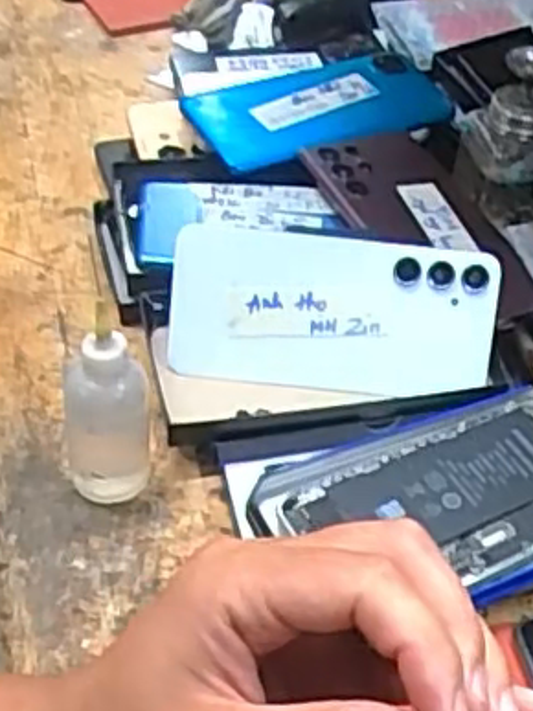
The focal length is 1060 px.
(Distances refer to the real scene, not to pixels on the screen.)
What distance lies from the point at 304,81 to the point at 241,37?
0.153 m

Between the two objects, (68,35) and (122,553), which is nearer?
(122,553)

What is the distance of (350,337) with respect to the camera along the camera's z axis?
523 millimetres

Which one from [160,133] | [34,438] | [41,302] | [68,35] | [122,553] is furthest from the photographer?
[68,35]

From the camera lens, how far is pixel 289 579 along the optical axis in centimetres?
27.5

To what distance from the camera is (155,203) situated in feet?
1.911

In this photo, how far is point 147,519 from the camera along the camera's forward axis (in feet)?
1.594

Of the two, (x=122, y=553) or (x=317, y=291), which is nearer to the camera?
(x=122, y=553)

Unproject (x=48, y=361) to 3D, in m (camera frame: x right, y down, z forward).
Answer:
(-0.112, 0.003, 0.558)

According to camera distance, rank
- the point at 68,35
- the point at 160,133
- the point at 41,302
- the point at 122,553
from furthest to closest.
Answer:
the point at 68,35 → the point at 160,133 → the point at 41,302 → the point at 122,553

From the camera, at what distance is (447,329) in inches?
20.60

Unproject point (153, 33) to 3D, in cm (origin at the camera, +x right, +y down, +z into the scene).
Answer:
(-8.2, -23.5, 79.3)

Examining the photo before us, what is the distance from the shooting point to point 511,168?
587 mm

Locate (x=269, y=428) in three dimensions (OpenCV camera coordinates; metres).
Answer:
(0.002, 0.035, 0.500)

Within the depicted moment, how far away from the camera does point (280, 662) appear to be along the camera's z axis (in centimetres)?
32.7

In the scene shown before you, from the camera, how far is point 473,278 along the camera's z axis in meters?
0.514

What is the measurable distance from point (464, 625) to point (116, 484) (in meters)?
0.243

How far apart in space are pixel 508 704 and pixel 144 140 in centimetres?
45.7

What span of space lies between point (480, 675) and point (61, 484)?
0.271 m

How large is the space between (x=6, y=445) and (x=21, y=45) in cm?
37.6

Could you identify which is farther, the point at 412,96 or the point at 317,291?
the point at 412,96

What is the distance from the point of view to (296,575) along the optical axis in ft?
0.904

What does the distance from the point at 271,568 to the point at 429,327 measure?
265mm
